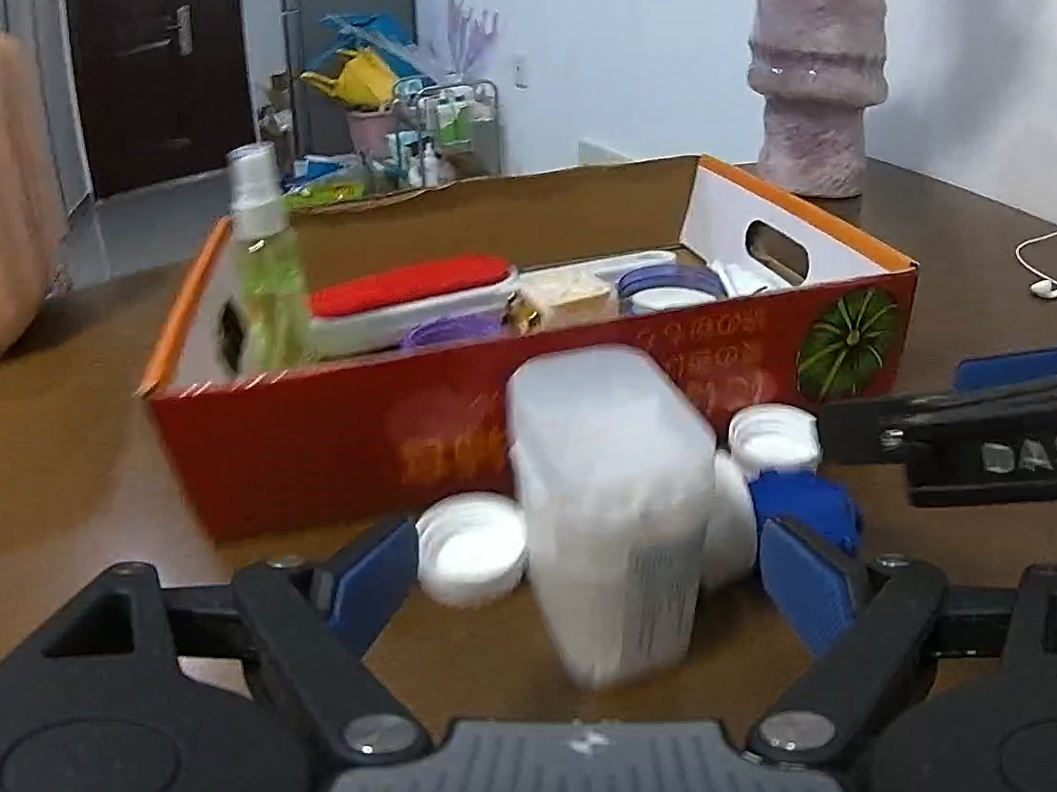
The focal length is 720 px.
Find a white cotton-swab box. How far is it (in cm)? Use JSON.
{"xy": [611, 505], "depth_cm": 16.5}
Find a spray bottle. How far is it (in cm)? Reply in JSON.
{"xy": [267, 286], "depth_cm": 30.7}
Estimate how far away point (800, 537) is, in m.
0.125
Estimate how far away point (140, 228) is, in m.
3.173
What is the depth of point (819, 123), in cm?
61.4
